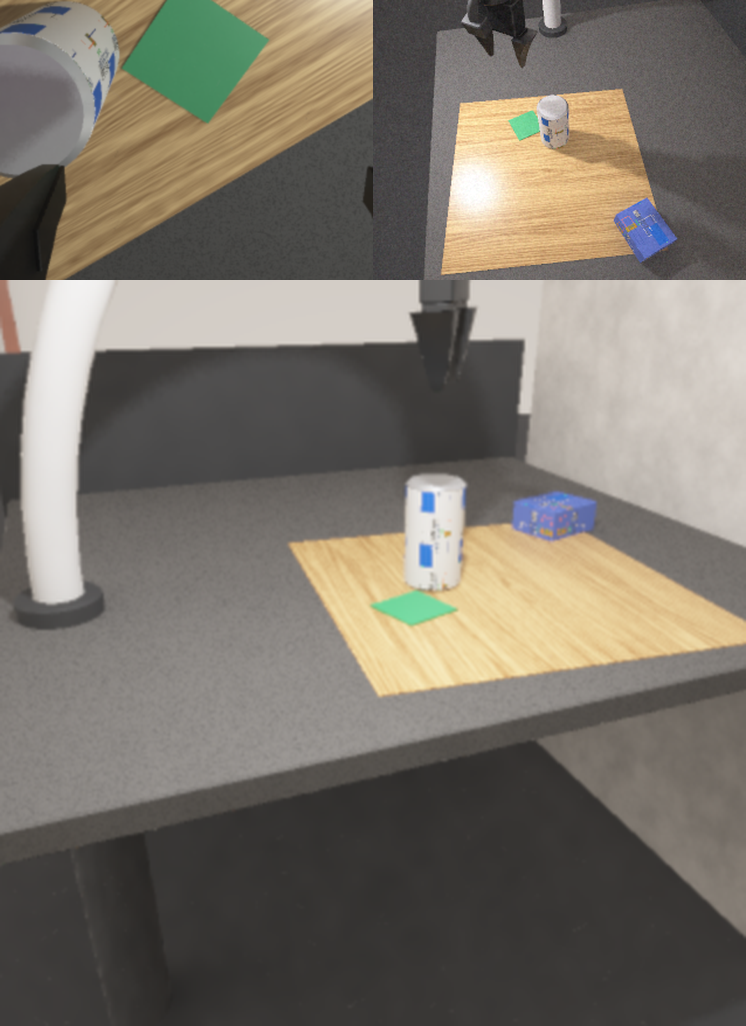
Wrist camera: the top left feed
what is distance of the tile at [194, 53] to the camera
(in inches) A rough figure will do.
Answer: Around 13in
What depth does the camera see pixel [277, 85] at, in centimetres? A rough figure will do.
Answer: Around 34cm
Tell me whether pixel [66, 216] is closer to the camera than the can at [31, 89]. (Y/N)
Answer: N
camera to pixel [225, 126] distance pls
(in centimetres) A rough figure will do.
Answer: Around 35cm
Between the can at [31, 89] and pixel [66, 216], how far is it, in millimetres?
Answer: Around 179mm
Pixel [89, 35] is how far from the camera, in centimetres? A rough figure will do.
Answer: Around 26cm
